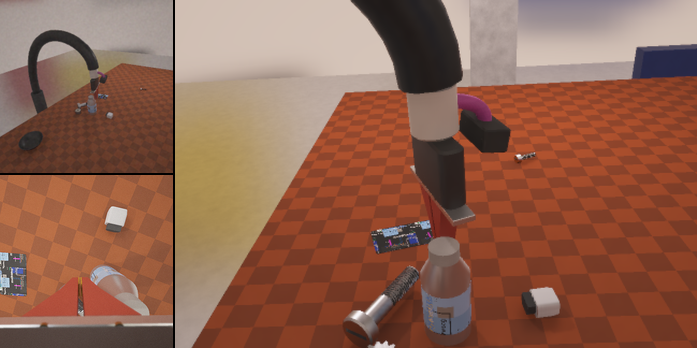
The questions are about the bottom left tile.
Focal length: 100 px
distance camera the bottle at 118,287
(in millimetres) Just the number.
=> 104
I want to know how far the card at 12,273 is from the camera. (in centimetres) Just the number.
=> 17.6
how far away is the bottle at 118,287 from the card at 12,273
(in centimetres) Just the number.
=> 19.1
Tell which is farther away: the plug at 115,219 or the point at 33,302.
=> point at 33,302
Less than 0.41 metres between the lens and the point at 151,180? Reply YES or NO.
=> YES
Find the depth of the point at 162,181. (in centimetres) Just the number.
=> 17.1
